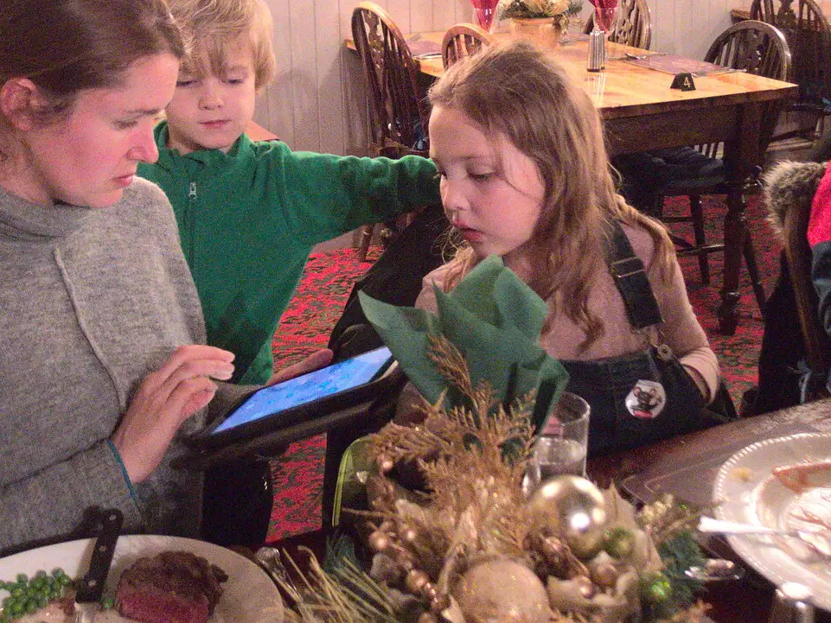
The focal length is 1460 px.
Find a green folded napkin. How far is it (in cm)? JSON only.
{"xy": [478, 336], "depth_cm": 110.8}
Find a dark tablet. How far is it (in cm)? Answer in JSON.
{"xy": [303, 403], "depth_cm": 133.6}
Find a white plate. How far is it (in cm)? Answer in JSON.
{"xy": [815, 570], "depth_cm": 123.7}
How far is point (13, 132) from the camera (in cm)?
134.0
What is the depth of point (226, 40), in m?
1.827
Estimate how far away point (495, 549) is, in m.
0.957
